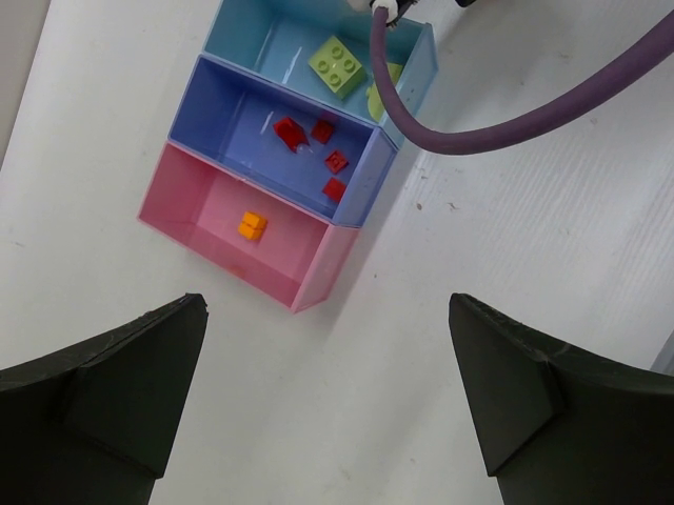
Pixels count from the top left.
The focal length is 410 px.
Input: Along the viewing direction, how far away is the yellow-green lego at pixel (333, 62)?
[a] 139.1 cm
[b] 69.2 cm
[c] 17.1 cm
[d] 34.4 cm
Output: d
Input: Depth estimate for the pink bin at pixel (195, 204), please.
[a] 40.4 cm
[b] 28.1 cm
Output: a
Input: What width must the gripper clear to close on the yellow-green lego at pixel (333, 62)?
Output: 3.1 cm
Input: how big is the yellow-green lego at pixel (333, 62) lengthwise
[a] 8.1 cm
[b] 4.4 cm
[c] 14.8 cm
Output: b
